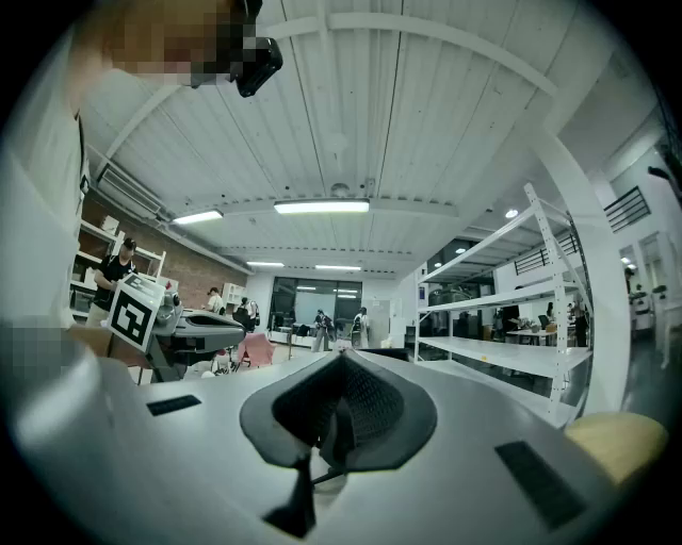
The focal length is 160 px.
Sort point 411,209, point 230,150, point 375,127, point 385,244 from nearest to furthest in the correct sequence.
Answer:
point 375,127 → point 230,150 → point 411,209 → point 385,244

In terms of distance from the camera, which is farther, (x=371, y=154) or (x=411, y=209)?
(x=411, y=209)

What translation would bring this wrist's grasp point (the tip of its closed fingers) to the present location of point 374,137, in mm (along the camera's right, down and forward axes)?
(332, -1385, 1196)

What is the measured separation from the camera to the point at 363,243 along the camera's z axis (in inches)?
144.59

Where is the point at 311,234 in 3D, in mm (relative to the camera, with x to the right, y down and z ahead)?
(-650, -839, 3451)

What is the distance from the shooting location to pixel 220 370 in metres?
1.757

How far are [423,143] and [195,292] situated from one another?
5.908 m

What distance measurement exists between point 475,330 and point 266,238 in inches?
320.48

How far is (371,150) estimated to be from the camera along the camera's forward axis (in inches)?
57.39

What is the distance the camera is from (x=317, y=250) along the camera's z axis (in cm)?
423.4

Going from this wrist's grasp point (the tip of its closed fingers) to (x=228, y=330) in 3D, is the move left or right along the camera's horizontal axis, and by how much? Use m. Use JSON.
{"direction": "left", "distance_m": 0.164}

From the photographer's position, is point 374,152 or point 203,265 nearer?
point 374,152

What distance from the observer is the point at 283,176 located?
1.871 metres

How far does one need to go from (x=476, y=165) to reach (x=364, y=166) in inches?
52.27

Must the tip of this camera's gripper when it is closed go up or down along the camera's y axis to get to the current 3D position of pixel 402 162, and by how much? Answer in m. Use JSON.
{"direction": "up", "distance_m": 1.299}

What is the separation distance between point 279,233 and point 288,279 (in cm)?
257.9

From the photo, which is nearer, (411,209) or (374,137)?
(374,137)

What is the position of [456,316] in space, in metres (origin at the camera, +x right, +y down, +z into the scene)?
(4.529, 1.722, 5.474)

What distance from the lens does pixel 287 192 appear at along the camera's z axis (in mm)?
2167

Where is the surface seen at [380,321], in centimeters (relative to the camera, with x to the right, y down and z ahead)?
(129.8, 161.4, 511.3)

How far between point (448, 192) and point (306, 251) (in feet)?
11.314

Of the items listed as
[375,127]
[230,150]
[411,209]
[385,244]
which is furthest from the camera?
[385,244]

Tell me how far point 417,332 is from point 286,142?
2.997 meters

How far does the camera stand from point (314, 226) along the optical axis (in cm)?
309.2

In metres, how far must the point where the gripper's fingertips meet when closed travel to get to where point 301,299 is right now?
5.877

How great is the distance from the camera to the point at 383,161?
1.571 meters

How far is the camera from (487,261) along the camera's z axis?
134.9 cm
